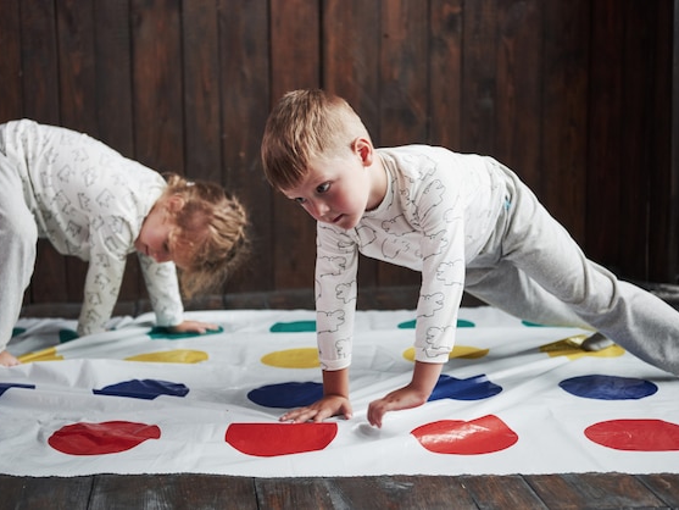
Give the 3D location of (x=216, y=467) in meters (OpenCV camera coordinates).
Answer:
(-0.16, 0.27, 1.17)

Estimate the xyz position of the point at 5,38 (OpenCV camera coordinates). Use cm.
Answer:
(-85, -55, 233)

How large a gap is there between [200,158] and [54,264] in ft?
1.57

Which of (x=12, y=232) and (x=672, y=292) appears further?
(x=672, y=292)

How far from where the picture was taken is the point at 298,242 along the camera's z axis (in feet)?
8.31

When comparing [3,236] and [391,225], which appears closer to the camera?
[391,225]

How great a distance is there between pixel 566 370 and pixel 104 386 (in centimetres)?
80

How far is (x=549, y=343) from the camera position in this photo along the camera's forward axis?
5.89ft

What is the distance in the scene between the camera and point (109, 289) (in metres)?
1.86

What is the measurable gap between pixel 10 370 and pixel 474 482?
0.90 m

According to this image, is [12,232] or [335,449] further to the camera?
[12,232]

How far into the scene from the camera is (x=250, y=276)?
2535mm

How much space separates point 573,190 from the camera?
8.63 ft

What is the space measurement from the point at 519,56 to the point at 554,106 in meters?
0.17

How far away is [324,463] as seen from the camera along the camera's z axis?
118 centimetres

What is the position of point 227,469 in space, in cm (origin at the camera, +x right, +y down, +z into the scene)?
(-14, 27, 116)

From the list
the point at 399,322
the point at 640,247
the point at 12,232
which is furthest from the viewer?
the point at 640,247

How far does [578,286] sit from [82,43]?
148 cm

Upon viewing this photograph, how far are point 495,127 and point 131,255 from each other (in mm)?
1061

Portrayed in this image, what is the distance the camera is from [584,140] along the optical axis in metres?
2.61

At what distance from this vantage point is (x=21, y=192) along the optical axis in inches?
70.0

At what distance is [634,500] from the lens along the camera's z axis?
1.06 m

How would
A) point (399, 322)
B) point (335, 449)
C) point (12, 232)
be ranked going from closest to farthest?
point (335, 449)
point (12, 232)
point (399, 322)
